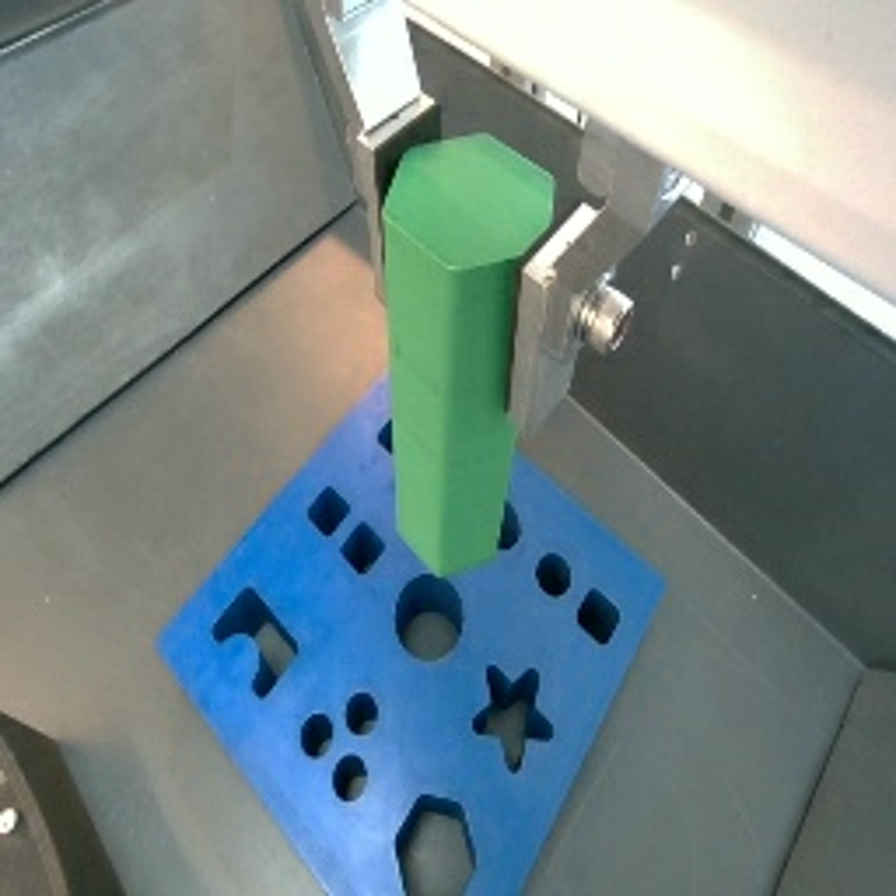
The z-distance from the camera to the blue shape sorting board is 32.0 cm.
